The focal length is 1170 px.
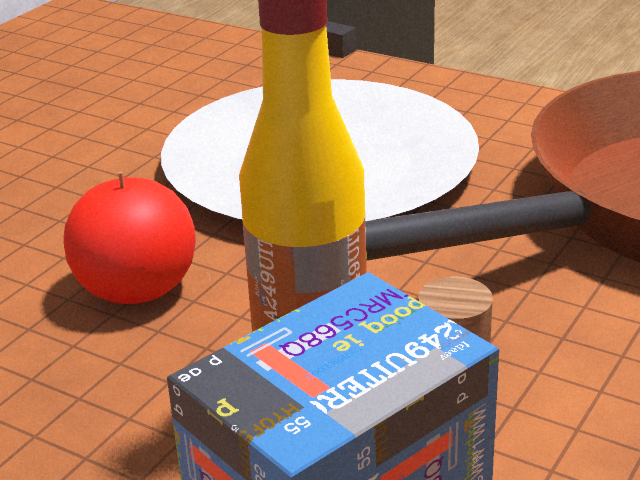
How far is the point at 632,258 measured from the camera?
731 mm

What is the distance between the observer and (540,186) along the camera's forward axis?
0.816m

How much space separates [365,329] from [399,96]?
0.525 metres

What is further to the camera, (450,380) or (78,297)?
(78,297)

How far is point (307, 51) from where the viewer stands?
0.510 metres

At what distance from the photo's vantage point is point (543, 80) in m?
2.595

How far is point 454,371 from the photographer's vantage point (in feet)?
1.278

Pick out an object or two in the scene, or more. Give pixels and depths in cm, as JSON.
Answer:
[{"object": "bottle", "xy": [299, 171], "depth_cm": 52.9}]

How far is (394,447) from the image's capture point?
1.251 ft

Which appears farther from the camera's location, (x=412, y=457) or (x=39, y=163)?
(x=39, y=163)

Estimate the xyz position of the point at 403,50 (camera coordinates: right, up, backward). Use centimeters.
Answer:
(17.6, 40.0, -246.2)

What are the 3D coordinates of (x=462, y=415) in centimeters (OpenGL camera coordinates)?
(4.9, -6.0, -40.1)

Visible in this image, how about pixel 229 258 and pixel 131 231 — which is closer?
pixel 131 231

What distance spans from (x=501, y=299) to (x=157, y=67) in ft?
1.467

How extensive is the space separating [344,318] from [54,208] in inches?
17.57

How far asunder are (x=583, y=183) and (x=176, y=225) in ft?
0.973

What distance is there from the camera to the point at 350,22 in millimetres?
2233

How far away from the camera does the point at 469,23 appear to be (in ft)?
9.514
